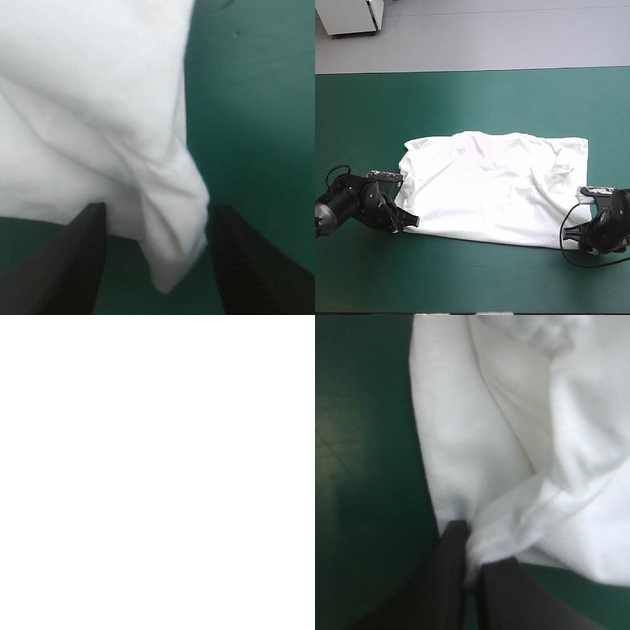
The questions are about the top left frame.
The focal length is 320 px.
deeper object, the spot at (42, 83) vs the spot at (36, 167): spot at (36, 167)
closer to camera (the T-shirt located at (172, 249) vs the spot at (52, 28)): spot at (52, 28)
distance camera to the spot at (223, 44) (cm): 10.7
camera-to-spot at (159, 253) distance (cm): 11.7
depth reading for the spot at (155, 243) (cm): 11.5
